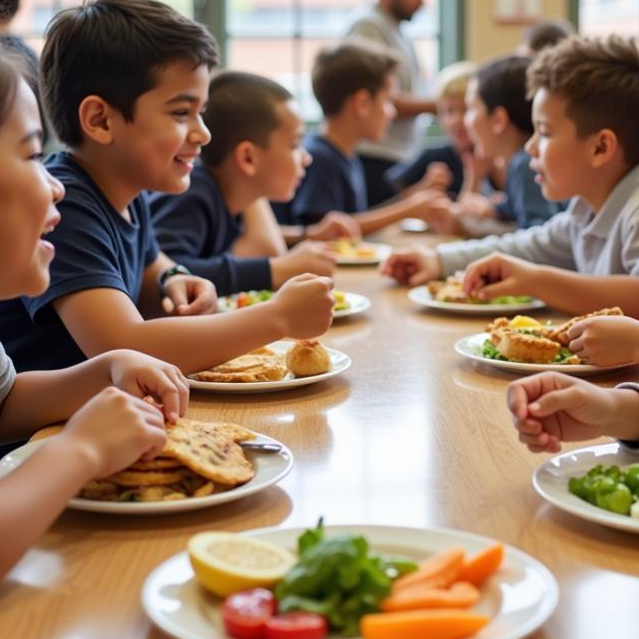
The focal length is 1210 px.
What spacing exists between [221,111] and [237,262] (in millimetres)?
602

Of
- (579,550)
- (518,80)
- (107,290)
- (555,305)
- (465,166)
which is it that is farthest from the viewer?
(465,166)

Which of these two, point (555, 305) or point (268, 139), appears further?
point (268, 139)

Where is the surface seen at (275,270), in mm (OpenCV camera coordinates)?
(-94, -106, 2615)

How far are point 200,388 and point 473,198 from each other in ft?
7.60

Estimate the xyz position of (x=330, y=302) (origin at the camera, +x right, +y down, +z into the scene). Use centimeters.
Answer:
(2, -2, 179)

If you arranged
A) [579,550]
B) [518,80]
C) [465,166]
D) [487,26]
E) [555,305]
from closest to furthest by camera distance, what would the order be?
1. [579,550]
2. [555,305]
3. [518,80]
4. [465,166]
5. [487,26]

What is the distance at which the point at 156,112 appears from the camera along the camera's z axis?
2.03 m

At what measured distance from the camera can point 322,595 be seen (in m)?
0.94

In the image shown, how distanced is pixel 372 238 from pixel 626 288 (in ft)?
5.60

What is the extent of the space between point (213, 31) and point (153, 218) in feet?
10.6

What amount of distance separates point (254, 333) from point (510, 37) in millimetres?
4289

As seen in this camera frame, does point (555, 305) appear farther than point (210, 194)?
No

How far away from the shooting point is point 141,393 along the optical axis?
147cm

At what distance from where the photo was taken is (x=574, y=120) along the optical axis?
2569mm

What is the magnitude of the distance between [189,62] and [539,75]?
0.95 m

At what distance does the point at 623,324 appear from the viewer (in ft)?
5.48

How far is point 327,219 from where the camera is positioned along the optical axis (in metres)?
3.72

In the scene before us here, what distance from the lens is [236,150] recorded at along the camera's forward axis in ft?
9.99

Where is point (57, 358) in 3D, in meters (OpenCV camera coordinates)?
(-0.41, 0.06, 1.93)

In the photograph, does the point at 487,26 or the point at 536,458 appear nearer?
the point at 536,458

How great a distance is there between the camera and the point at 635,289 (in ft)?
7.37

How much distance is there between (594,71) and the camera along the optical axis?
8.31 feet
